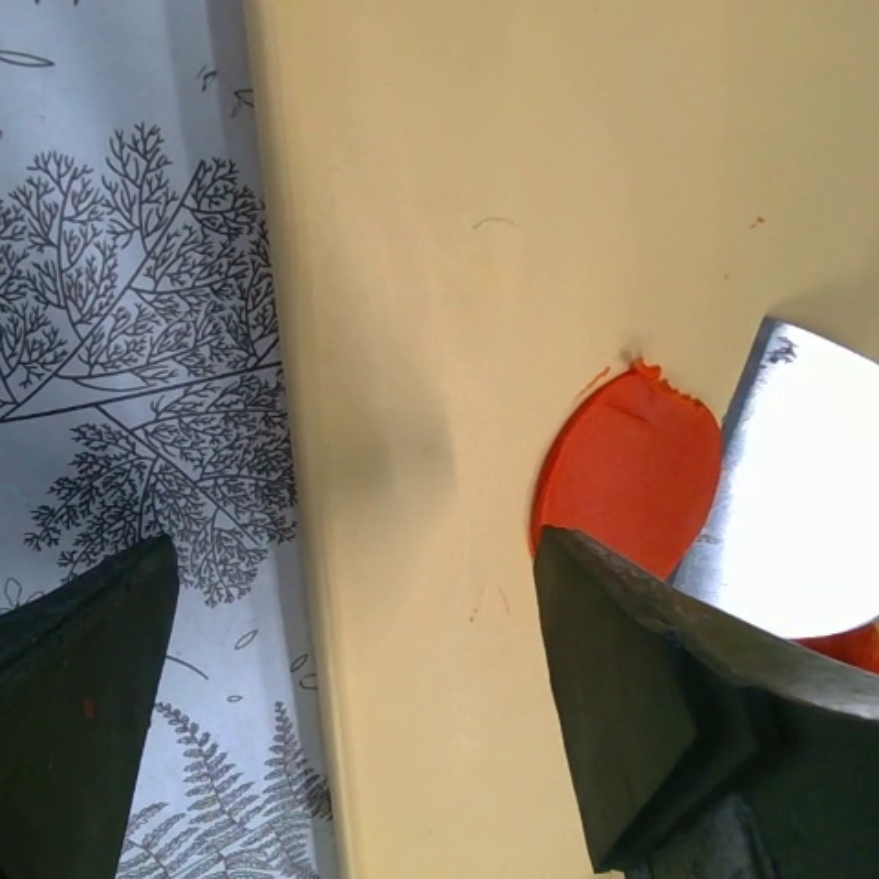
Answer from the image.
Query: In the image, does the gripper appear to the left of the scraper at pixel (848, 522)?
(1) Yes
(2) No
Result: (1) Yes
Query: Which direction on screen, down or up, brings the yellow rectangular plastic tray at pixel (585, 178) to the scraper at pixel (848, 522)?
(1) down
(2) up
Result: (1) down
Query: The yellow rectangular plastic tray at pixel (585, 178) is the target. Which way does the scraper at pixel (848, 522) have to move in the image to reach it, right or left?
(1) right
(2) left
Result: (2) left
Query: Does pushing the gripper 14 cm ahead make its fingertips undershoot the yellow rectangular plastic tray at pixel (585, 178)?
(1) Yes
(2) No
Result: (2) No
